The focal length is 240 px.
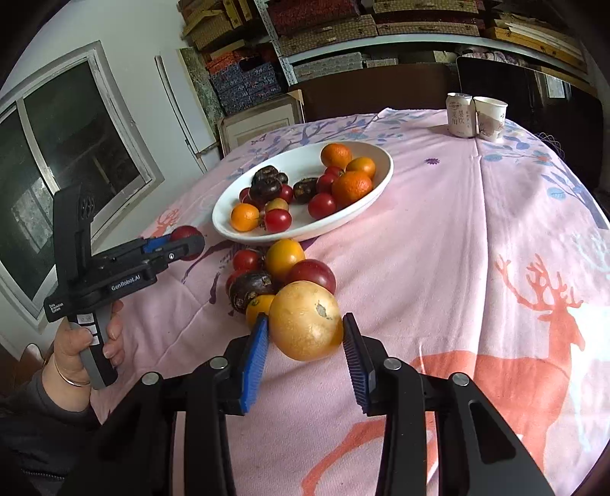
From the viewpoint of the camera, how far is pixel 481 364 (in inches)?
4.44

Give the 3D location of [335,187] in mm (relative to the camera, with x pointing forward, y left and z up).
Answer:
(247, -31, 79)

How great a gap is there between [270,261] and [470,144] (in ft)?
1.382

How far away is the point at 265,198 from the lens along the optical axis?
276mm

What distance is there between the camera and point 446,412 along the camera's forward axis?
0.055m

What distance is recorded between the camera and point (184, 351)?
19.7 cm

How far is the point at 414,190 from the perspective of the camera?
0.268 m

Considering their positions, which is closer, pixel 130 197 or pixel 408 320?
pixel 408 320

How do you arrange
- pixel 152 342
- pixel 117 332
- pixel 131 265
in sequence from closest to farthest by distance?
pixel 131 265
pixel 117 332
pixel 152 342

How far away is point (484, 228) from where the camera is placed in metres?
0.189

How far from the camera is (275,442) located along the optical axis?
4.69 inches

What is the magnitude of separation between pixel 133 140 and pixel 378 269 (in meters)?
1.570

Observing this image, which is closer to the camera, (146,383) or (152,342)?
(146,383)

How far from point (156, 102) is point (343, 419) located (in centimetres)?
169.2

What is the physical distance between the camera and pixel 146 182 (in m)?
1.173

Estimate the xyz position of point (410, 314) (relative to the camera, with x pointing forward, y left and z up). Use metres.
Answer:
(0.161, -0.077, -0.041)

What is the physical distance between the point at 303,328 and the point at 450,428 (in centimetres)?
7.8

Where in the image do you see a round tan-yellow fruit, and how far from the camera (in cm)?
[305,321], 10.9 cm
